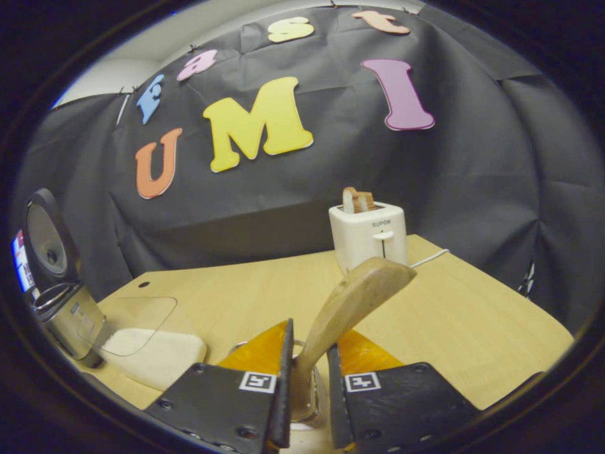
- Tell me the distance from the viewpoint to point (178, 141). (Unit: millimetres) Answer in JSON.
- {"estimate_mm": 653}
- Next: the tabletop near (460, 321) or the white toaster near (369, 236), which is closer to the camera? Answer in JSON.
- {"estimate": "tabletop"}
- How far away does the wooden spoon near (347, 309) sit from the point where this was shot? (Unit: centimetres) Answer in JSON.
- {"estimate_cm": 8.8}
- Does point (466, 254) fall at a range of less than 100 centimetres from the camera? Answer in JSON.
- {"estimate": true}
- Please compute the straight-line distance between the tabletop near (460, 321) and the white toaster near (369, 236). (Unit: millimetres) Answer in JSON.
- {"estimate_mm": 246}
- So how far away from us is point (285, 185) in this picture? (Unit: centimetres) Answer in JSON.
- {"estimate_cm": 60.0}
